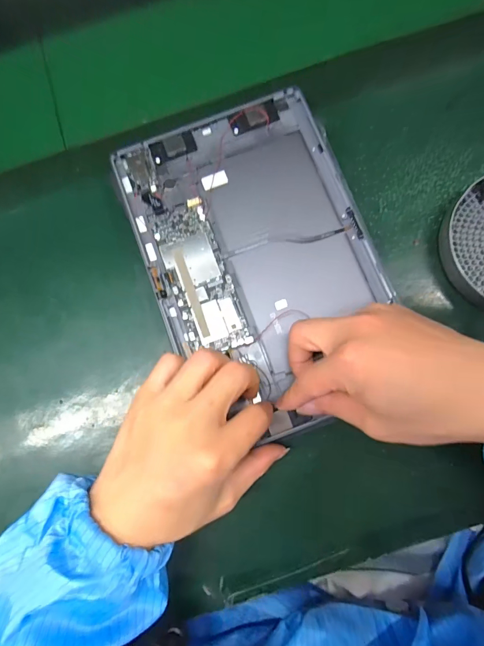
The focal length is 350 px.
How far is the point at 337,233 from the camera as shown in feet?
0.89

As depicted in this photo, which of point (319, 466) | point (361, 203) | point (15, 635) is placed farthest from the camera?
point (361, 203)

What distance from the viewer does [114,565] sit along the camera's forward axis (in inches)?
7.17

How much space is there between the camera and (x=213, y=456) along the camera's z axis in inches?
7.10

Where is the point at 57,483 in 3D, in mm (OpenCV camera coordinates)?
(-108, 94, 204)

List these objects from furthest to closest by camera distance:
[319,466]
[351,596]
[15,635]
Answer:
1. [351,596]
2. [319,466]
3. [15,635]

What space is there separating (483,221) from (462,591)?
0.37m

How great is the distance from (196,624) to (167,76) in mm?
625

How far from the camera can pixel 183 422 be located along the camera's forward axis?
0.612ft

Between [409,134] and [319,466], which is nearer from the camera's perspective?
[319,466]

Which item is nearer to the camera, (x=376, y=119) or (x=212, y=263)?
(x=212, y=263)

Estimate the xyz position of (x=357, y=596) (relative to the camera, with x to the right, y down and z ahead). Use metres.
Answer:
(0.113, 0.269, 0.342)

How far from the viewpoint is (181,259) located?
0.893 ft

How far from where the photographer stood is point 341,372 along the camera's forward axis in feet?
0.61

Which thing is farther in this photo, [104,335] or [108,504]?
[104,335]

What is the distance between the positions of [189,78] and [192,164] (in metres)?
0.19

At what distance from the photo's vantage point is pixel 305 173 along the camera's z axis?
282mm

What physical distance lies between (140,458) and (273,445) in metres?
0.09

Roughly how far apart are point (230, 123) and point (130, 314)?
0.18 meters

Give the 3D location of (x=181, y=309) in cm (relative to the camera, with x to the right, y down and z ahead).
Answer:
(-4.6, -1.0, 26.7)

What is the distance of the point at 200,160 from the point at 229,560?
1.013 feet

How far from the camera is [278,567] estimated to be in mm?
252

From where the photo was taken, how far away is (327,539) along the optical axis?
0.830 feet
